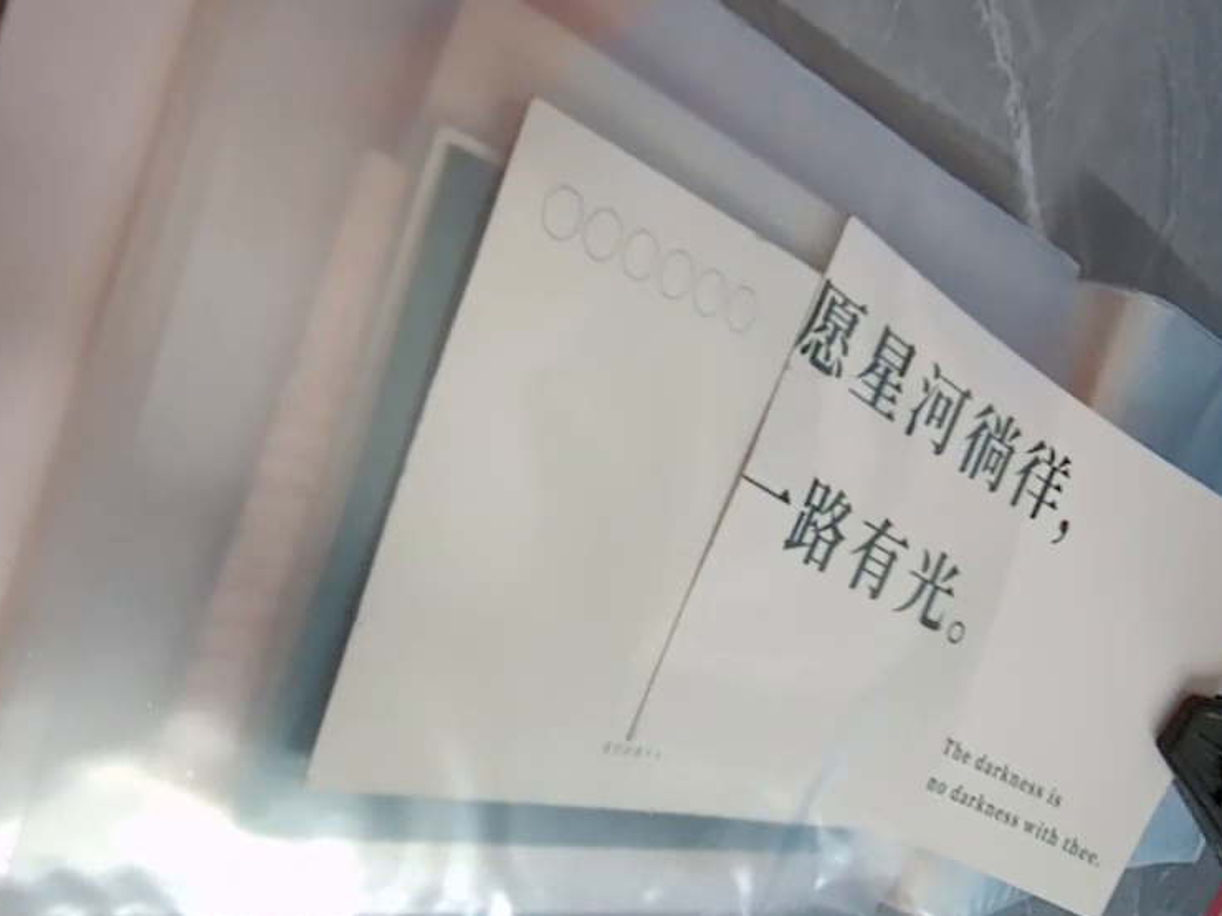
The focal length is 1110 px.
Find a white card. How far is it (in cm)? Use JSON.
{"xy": [627, 314], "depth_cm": 16.2}
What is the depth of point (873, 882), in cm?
24.7
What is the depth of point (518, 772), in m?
0.171
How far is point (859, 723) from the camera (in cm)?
21.8
